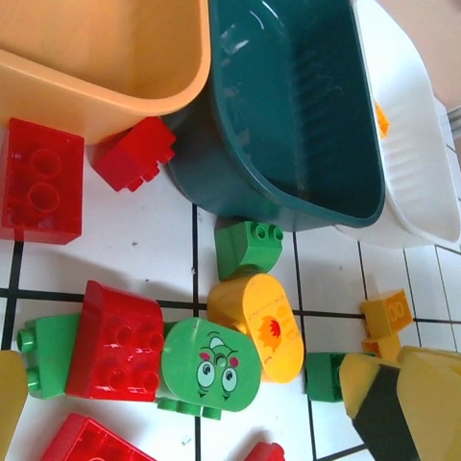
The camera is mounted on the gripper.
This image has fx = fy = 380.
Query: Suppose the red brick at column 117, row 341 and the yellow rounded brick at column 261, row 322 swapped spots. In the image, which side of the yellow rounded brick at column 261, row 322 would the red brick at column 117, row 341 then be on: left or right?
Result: Right.
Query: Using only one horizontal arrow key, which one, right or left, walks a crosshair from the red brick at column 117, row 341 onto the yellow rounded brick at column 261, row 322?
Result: Right.
